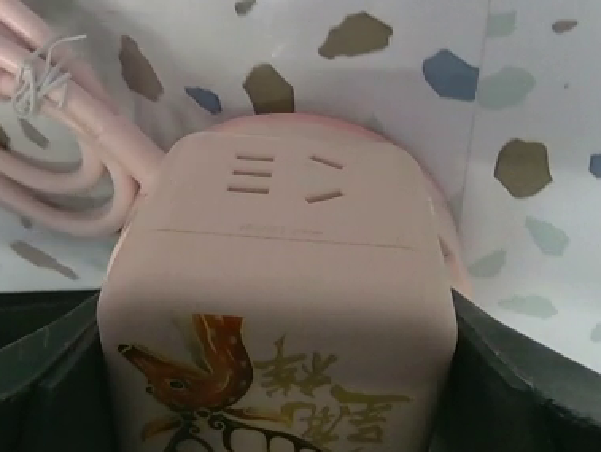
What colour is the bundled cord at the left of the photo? The bundled cord is pink.
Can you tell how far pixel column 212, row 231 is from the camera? 104 millimeters.
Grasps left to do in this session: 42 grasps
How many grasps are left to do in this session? 42 grasps
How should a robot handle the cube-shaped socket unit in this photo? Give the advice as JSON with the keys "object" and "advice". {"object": "cube-shaped socket unit", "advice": "Grip it firmly by its opposite sides, keep the slots clear, and avoid tugging on the cord."}
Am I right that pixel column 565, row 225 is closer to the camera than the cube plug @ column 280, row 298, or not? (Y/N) N.
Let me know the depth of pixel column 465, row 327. 107 millimeters.
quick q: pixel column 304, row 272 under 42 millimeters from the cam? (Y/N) N.
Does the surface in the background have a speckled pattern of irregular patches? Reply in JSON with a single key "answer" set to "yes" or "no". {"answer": "yes"}
